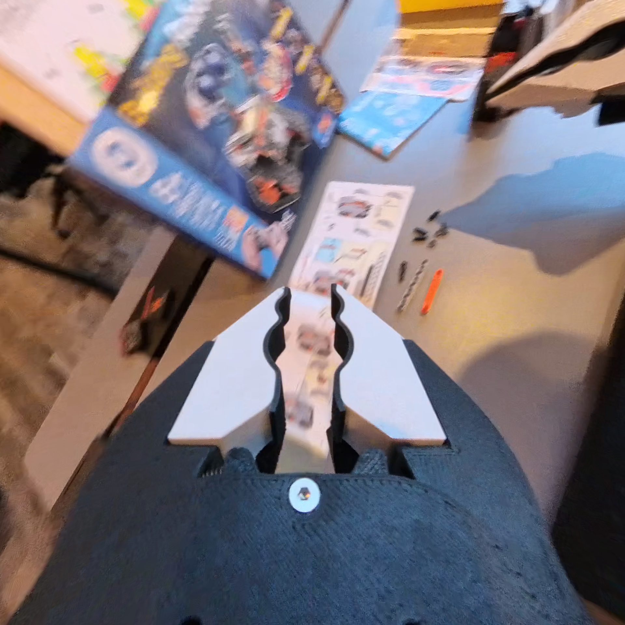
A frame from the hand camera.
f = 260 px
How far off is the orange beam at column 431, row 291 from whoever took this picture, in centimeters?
30.9 cm
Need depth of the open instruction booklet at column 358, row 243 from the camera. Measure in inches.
14.1 in
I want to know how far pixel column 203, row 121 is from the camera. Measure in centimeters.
28.0 cm
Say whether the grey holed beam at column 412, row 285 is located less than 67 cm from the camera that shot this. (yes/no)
Yes
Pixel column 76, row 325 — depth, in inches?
64.3 in
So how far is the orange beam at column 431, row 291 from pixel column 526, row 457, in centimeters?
18.3 cm
